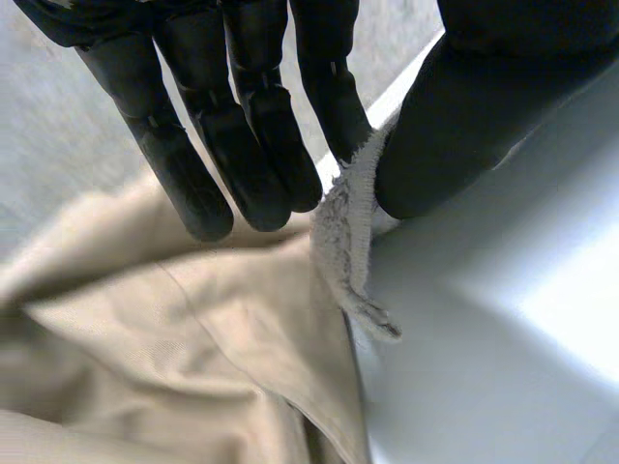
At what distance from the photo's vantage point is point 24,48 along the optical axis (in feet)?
1.617

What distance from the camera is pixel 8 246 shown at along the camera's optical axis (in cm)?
52.8

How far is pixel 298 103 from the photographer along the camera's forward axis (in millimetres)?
617

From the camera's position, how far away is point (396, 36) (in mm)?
647

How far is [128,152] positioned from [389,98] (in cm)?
41.1

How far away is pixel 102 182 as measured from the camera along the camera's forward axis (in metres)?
0.550

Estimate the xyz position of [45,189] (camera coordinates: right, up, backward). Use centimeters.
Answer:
(-37.3, 6.4, -53.0)

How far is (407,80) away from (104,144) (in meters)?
0.470

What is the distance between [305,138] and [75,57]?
1.125 ft

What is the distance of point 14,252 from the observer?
53.2cm

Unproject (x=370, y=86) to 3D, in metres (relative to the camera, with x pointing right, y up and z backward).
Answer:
(0.104, 0.256, -0.650)

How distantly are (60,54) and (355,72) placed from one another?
43.3 cm

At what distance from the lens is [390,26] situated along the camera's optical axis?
2.101 ft

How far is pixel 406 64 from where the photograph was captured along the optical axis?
66.2 cm

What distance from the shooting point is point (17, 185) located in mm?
518

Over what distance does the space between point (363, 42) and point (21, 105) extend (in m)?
0.514

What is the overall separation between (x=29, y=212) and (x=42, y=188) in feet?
0.123

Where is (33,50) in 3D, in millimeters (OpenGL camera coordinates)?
(-365, 243, -496)
